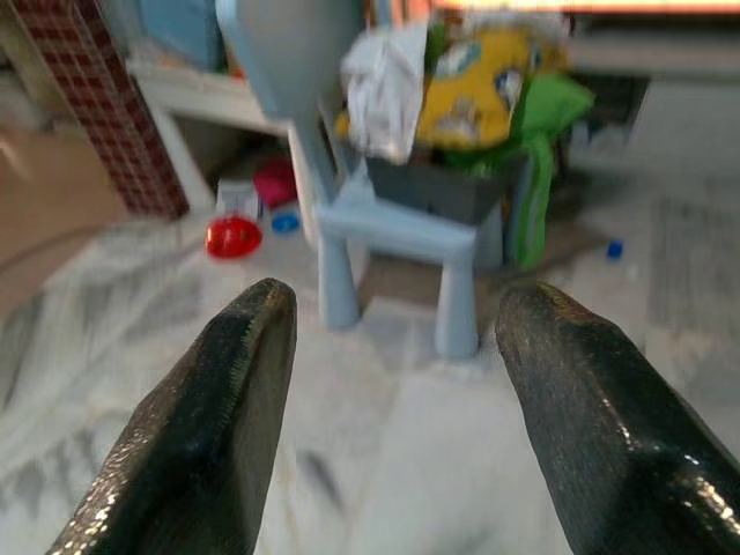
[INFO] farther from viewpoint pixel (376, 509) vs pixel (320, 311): pixel (320, 311)
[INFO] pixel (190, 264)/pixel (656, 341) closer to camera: pixel (656, 341)
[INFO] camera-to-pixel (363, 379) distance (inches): 36.3
